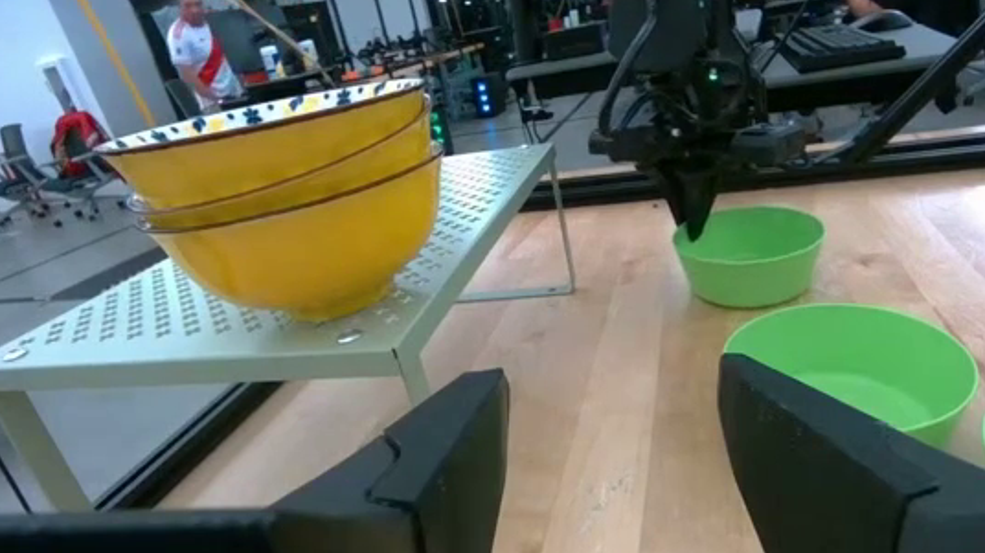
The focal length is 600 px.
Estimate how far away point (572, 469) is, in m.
0.34
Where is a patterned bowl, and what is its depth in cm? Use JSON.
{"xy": [193, 162], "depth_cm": 18.3}
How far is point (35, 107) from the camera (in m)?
3.86
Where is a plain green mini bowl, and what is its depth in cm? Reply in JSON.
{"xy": [765, 276], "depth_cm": 44.4}
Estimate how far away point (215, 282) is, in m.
0.21
